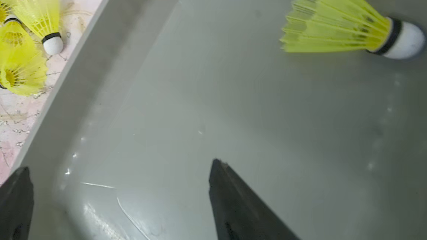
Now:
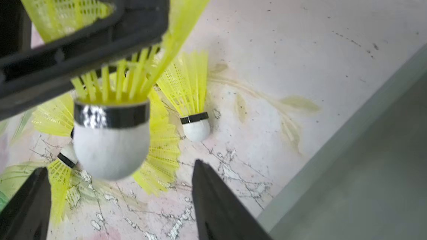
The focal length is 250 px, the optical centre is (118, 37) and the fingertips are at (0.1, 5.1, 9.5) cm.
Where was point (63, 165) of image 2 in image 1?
out of view
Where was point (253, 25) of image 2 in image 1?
out of view
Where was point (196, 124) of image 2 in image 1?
[50, 40]
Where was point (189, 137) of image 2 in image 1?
[50, 53]
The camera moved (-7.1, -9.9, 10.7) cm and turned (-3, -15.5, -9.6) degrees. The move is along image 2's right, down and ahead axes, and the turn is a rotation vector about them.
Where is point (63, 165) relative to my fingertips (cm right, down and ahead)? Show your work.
In image 1: out of view, so can't triangulate
Depth ≈ 31.6 cm
Right of the camera ≈ -7.0 cm
Down from the camera ≈ 15.1 cm
Offset = (right, down, depth) − fingertips = (-7.0, 15.1, 31.6) − (0.1, 5.1, 9.5) = (-7.1, 10.0, 22.1) cm
Between the fingers? no
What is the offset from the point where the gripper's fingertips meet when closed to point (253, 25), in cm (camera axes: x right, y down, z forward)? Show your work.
In image 1: out of view, so can't triangulate
Depth ≈ 26.6 cm
Right of the camera = (x − centre x) × depth ÷ focal length = (253 − 118) × 26.6 ÷ 250 = 14.4 cm
Down from the camera = (y − centre y) × depth ÷ focal length = (25 − 37) × 26.6 ÷ 250 = -1.3 cm
Offset = (right, down, depth) − fingertips = (14.4, -1.3, 26.6) − (0.1, 5.1, 9.5) = (14.3, -6.4, 17.1) cm
Between the fingers? no
